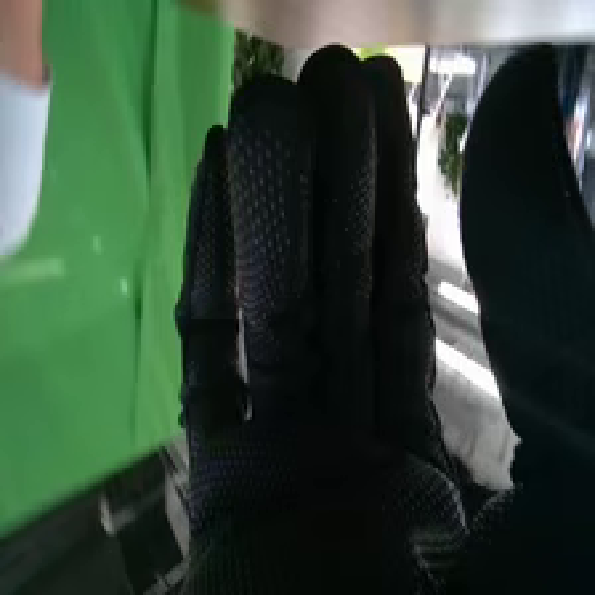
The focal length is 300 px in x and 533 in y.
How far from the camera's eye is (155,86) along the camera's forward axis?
123.3cm

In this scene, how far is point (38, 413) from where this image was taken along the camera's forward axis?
1.258m

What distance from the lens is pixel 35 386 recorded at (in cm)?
122.6

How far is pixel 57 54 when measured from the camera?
101.9 centimetres

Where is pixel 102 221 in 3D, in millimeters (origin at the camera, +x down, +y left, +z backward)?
(-172, 822, -1236)

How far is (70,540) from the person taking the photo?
2869 millimetres

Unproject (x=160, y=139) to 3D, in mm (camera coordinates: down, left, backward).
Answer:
(-382, 607, -1298)

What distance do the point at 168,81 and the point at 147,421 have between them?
1.017m

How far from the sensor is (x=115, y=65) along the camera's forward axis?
113.0cm

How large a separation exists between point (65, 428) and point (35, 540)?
2171 mm

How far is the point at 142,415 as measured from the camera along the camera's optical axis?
63.38 inches

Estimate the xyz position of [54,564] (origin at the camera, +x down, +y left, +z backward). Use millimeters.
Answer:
(1376, 2236, -2709)

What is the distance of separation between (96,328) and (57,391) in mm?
213

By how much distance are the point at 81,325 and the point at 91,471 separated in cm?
47.6

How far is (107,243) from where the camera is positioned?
1270 millimetres

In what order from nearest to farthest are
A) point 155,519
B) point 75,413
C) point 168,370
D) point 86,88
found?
point 86,88
point 75,413
point 168,370
point 155,519

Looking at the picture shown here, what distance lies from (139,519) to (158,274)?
8.342 ft

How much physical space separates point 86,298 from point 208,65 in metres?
0.781

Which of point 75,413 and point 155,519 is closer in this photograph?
point 75,413

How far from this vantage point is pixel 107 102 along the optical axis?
44.97 inches

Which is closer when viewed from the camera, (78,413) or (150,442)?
(78,413)

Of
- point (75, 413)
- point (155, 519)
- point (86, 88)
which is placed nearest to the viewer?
point (86, 88)

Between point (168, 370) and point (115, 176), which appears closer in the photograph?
point (115, 176)
